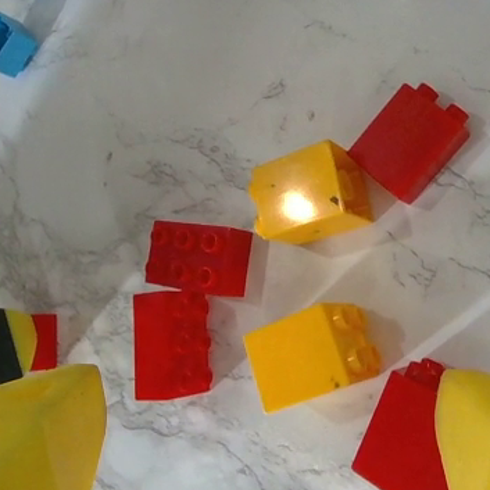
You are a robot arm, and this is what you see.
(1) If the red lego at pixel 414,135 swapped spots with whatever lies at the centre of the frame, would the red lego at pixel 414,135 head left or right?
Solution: Left
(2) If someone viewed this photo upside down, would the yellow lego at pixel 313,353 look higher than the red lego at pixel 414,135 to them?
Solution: Yes
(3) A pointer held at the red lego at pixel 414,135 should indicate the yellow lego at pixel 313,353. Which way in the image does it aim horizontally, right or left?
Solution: Left
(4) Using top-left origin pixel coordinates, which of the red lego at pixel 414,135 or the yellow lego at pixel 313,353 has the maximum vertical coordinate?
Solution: The yellow lego
